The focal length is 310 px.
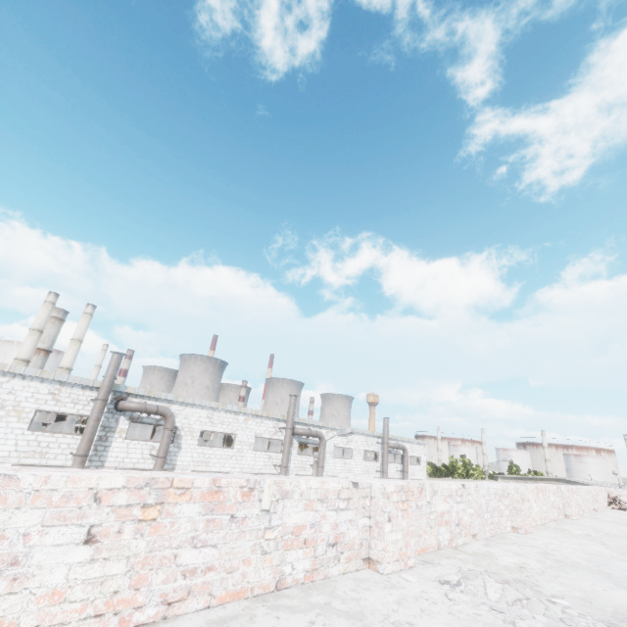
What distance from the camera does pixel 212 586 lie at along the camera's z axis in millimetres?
2203

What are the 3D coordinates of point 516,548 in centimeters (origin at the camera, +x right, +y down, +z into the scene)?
(313, 361, 482)

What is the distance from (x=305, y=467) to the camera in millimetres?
26906

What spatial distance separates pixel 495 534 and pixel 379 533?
3654 millimetres

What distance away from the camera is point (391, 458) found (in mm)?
43375

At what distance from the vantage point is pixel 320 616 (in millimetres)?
2229

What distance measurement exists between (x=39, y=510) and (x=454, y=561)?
4.29 m

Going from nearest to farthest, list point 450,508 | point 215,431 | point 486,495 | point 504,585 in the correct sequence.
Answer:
point 504,585, point 450,508, point 486,495, point 215,431

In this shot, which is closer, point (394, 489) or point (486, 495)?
point (394, 489)

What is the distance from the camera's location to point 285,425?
2642cm

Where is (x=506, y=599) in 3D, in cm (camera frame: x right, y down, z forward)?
(170, 253, 278)

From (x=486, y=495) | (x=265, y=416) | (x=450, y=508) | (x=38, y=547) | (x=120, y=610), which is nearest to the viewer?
(x=38, y=547)

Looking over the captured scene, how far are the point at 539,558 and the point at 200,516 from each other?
4.91m

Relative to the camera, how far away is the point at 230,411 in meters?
23.3

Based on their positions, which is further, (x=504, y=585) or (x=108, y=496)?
(x=504, y=585)

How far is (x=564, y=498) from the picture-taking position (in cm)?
888

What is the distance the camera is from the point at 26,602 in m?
1.60

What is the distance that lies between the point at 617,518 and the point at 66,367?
82.2m

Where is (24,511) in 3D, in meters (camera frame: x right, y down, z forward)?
(-1.53, 1.05, 1.65)

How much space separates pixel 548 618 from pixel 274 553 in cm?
234

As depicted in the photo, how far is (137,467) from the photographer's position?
18.5 metres

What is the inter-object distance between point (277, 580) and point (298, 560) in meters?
0.23

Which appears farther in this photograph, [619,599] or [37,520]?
[619,599]
